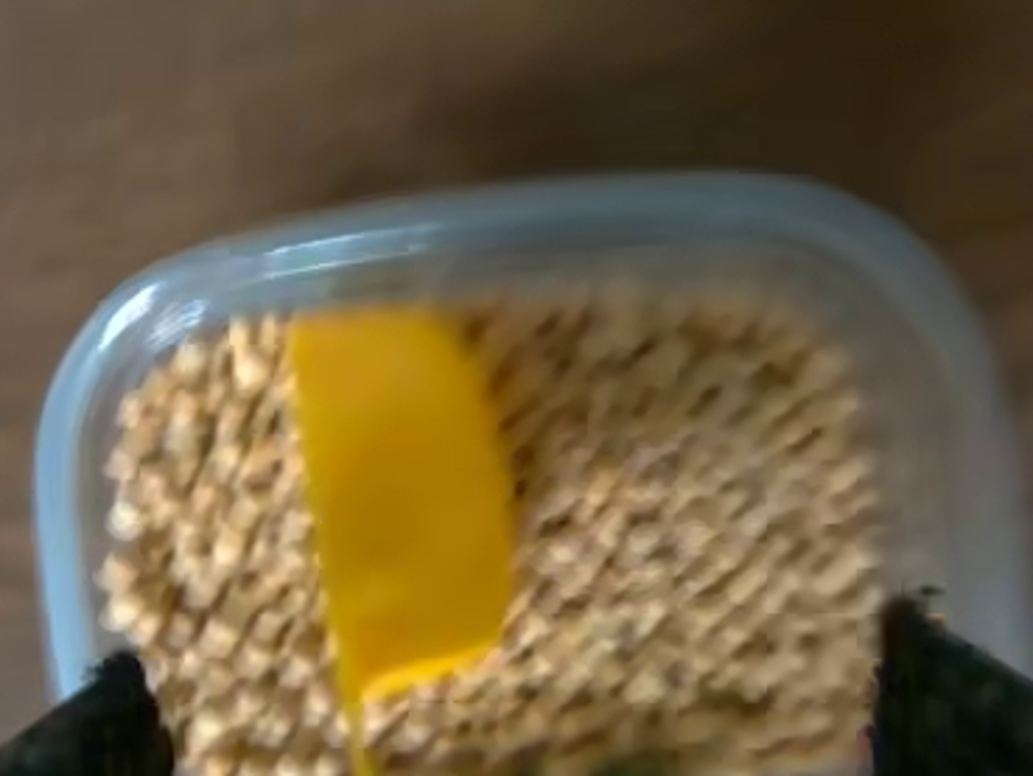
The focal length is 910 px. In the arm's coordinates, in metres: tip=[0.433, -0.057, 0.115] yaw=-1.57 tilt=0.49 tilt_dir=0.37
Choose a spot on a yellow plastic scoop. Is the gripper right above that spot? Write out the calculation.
Yellow plastic scoop: pixel (407, 502)
Spot straight below the gripper: (568, 595)
Gap right in the picture ≈ -0.024 m
Gap up in the picture ≈ 0.019 m
Picture right, in the arm's axes = (cos(yaw), sin(yaw)) = (cos(-1.57), sin(-1.57)) = (0.001, -1.000)
Picture up, in the arm's axes = (-sin(yaw), cos(yaw)) = (1.000, 0.001)
Move = gap right × picture right + gap up × picture up = -0.024 × (0.001, -1.000) + 0.019 × (1.000, 0.001) = (0.019, 0.024) m
Target = tip + move = (0.433, -0.057) + (0.019, 0.024) = (0.452, -0.033) m
Distance to move = √(0.019² + 0.024²) = 0.031 m
Lined up (within 0.02 m)? 0.031 ≥ 0.02, so no
